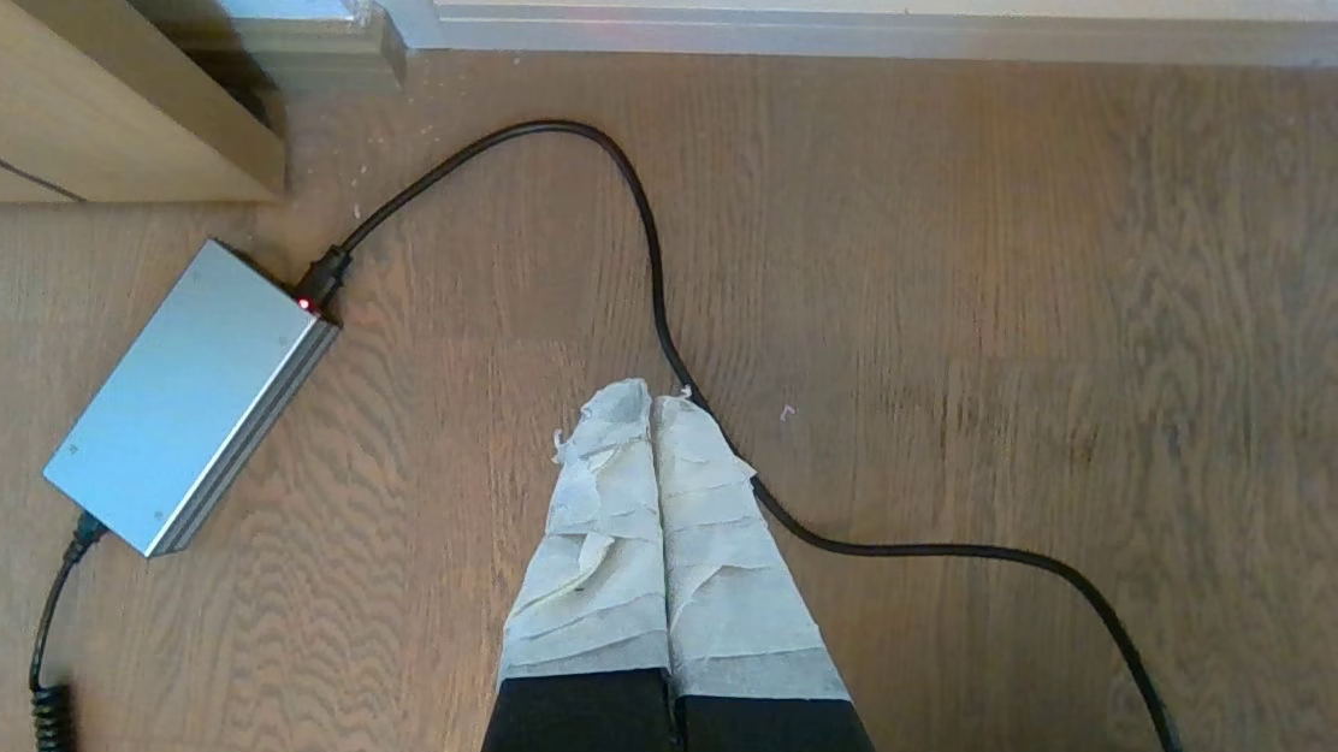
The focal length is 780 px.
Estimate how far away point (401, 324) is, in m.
0.58
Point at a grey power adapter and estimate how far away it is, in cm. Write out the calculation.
Position in the image: (234, 341)
Edges: (103, 522), (274, 284)
Apparent size = √((274 - 103)² + (522 - 284)²) = 293 px
True size ≈ 20.5 cm
Distance = focal length · true size / apparent size = 780 · 20.5 / 293 = 54.6 cm
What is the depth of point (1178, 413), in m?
0.56
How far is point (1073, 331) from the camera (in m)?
0.56
